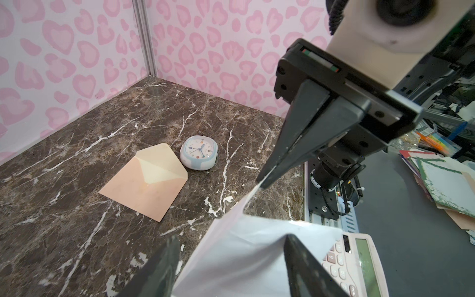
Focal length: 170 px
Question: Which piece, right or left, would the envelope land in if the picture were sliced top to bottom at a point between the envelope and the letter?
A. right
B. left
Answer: B. left

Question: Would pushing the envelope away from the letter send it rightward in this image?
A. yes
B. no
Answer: B. no

